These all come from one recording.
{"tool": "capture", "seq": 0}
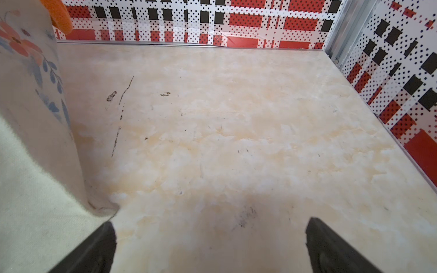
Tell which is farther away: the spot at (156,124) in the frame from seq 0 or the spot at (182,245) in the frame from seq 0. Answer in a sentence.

The spot at (156,124) in the frame from seq 0 is further away.

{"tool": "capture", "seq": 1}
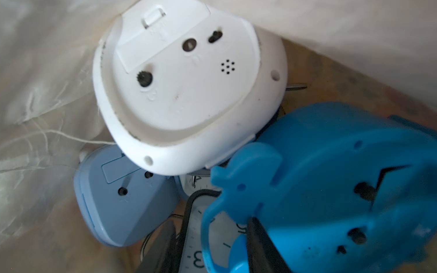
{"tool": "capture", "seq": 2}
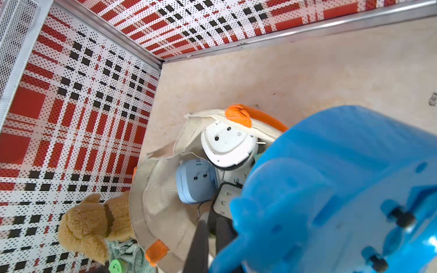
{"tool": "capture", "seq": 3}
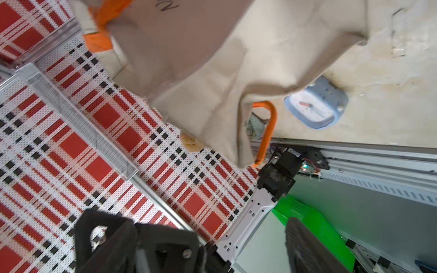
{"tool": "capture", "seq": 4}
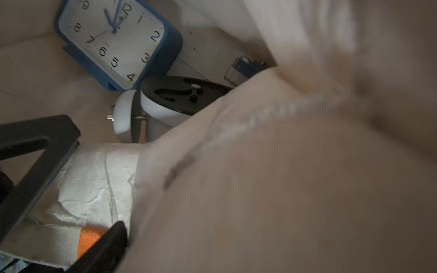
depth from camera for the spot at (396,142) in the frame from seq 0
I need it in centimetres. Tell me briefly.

Estimated at 26.4 centimeters.

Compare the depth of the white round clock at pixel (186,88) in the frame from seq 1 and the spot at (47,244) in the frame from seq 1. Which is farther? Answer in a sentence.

The spot at (47,244) in the frame from seq 1 is further away.

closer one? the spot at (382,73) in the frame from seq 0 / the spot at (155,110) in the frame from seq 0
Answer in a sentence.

The spot at (155,110) in the frame from seq 0 is closer.

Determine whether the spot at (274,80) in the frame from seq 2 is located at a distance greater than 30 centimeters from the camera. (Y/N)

Y.

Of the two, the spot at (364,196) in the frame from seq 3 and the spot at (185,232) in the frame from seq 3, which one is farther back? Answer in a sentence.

The spot at (364,196) in the frame from seq 3 is deeper.

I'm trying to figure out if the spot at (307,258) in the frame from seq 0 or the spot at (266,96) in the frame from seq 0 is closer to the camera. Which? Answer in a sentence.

That would be the spot at (307,258) in the frame from seq 0.

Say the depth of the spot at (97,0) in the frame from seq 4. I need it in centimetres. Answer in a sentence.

I'd say 22.9 centimeters.

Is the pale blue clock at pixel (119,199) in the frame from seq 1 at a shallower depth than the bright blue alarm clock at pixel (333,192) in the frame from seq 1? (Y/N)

N.

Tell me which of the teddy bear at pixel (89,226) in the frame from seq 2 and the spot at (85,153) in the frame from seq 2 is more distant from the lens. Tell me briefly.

the spot at (85,153) in the frame from seq 2

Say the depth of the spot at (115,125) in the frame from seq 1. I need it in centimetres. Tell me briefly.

Looks like 9.5 centimeters.

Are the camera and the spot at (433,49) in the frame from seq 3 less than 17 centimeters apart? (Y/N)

N.

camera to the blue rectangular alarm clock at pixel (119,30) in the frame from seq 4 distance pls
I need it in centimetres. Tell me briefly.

23.0 centimeters or so.

